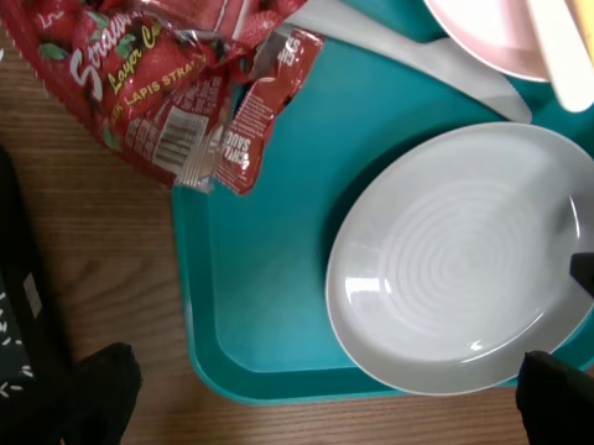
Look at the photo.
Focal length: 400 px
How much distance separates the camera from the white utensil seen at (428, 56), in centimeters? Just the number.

20.1

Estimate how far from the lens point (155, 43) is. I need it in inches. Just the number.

6.2

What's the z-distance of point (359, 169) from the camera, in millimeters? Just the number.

230

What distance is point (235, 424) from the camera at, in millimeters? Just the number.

296

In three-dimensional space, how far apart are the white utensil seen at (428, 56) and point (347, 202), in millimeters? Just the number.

90

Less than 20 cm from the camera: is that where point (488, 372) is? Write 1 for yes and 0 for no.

0

